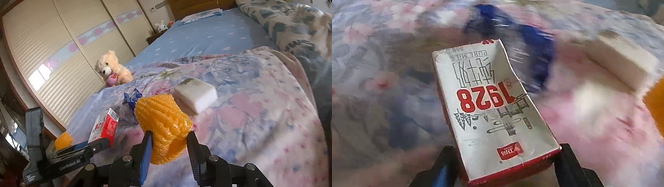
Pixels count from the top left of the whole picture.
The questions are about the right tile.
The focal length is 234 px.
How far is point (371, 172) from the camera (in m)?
0.137
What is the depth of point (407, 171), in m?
0.142
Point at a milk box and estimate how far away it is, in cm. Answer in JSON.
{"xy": [491, 112], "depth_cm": 11.6}
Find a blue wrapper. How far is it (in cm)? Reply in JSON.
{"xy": [511, 31], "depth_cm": 19.4}
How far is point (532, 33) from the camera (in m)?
0.191
